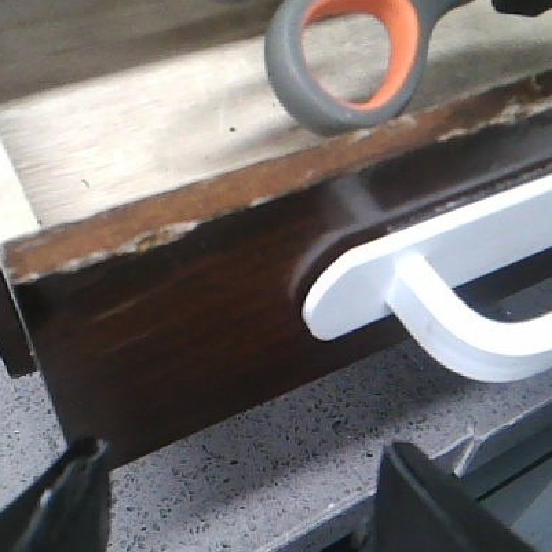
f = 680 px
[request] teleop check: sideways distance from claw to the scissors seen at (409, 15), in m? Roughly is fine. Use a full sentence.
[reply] The TCP must translate sideways to align with the scissors seen at (409, 15), by 0.05 m right.
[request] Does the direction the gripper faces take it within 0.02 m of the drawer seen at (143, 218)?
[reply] no
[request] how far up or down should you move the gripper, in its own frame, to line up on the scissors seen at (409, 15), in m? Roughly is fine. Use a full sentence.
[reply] The up/down offset of the scissors seen at (409, 15) from the tool axis, in the gripper's own frame, is 0.08 m up.
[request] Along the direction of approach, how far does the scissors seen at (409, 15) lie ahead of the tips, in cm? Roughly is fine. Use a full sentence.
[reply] The approach depth from the fingertips to the scissors seen at (409, 15) is about 11 cm.
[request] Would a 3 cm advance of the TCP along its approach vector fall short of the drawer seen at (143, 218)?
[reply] no
